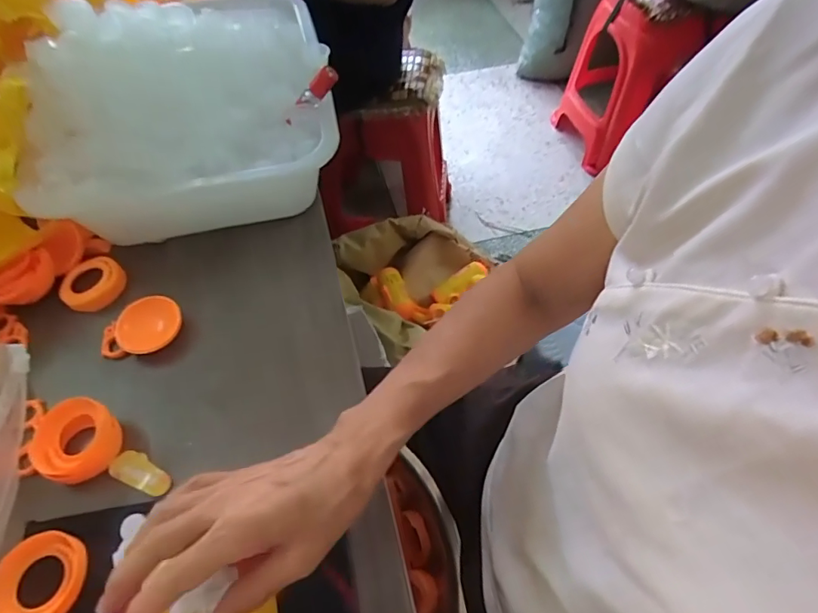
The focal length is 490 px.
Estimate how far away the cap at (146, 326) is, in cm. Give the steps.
Opposite edges: (105, 329), (180, 329)
Real size: about 6.7 cm
Size in pixels = 180 - 105 = 75 px
Depth = focal length * real size / size in pixels = 490 * 6.7 / 75 = 43.8 cm
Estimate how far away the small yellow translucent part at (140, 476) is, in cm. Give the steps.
Opposite edges: (115, 458), (170, 487)
Real size: about 4.8 cm
Size in pixels = sqrt((170 - 115)^2 + (487 - 458)^2) = 62 px
Depth = focal length * real size / size in pixels = 490 * 4.8 / 62 = 37.9 cm
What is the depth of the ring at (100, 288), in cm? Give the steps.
Opposite edges: (67, 306), (118, 263)
Real size: about 6.5 cm
Size in pixels = sqrt((118 - 67)^2 + (306 - 263)^2) = 67 px
Depth = focal length * real size / size in pixels = 490 * 6.5 / 67 = 47.5 cm
